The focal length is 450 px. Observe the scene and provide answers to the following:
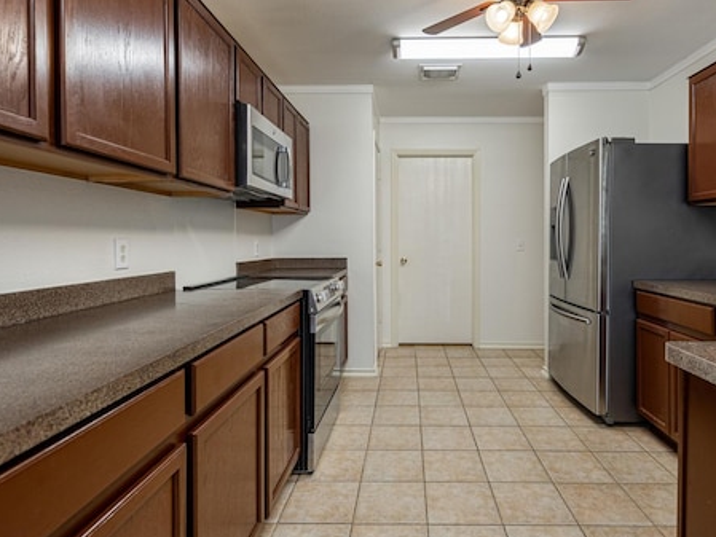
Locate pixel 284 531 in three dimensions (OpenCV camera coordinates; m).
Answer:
(-0.28, 1.04, 1.87)

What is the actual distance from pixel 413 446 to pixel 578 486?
86 centimetres

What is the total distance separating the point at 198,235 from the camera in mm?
2528

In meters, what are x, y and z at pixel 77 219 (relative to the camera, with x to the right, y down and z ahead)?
(-0.98, -0.18, 1.67)

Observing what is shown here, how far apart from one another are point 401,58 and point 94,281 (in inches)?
91.5

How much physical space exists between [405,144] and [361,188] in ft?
3.82

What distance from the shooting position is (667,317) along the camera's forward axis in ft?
7.47

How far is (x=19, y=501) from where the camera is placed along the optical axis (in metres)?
0.67

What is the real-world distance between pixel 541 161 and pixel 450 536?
377 centimetres

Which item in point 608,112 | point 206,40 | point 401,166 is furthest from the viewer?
point 401,166

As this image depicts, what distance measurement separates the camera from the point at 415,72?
3.33 metres

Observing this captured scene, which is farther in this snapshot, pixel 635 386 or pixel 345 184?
pixel 345 184

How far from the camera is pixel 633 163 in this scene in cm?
252

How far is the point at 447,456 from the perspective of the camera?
7.86 ft

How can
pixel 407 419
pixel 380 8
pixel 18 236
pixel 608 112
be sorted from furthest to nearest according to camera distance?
pixel 608 112 → pixel 407 419 → pixel 380 8 → pixel 18 236

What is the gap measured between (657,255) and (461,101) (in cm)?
220

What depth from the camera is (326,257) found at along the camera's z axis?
3.80 metres

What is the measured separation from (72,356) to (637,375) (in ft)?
9.28

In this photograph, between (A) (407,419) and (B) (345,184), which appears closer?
(A) (407,419)

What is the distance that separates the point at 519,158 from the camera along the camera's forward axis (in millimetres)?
4470

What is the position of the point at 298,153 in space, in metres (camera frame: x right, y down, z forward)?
(-0.43, -0.87, 3.38)

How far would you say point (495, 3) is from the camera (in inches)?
75.5

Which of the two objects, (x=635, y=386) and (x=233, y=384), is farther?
(x=635, y=386)
